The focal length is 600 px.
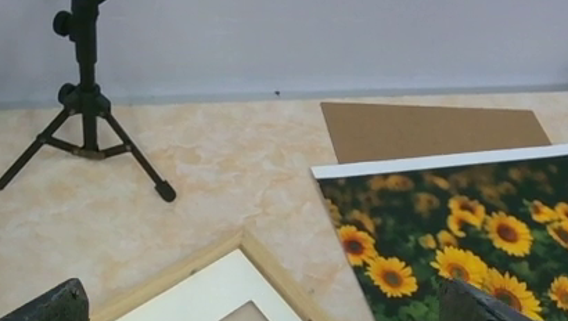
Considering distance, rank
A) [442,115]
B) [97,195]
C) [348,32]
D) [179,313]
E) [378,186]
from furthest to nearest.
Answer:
1. [442,115]
2. [348,32]
3. [378,186]
4. [97,195]
5. [179,313]

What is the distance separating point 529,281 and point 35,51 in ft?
1.870

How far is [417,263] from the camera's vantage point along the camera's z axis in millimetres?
611

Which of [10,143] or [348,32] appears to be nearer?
[10,143]

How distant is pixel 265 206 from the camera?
0.619 m

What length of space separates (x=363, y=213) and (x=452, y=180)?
13.4cm

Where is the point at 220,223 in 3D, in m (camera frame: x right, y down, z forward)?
(-0.063, 0.064, 0.594)

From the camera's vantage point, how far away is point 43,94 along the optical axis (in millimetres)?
654

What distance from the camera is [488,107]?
0.821 meters

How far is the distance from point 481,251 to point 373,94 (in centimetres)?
25.4

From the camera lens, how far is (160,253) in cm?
55.4

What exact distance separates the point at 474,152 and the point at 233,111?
301 millimetres

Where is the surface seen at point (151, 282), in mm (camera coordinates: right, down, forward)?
(-118, 109, 521)

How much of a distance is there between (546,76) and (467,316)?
85.5cm

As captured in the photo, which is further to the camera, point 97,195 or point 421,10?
point 421,10

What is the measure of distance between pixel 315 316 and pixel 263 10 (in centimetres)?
33.7

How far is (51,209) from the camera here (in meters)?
0.560

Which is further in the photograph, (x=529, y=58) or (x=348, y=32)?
(x=529, y=58)

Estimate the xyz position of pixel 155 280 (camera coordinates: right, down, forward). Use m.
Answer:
(-0.114, 0.107, 0.523)

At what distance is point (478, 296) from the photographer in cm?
12.7

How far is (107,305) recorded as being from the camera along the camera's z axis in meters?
0.501

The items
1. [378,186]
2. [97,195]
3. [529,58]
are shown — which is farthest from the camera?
[529,58]

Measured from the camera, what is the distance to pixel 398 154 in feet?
2.356
